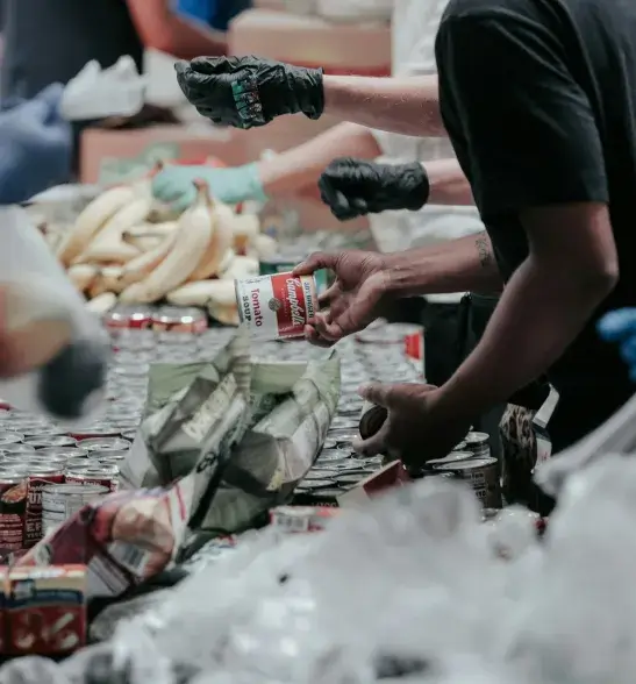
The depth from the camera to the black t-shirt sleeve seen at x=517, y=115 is 64.1 in.
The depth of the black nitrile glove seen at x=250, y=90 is 85.5 in.
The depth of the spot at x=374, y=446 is 75.3 in.
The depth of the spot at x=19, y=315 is 60.2 in.
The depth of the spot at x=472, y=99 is 65.0 in.
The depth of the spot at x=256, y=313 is 83.9 in.
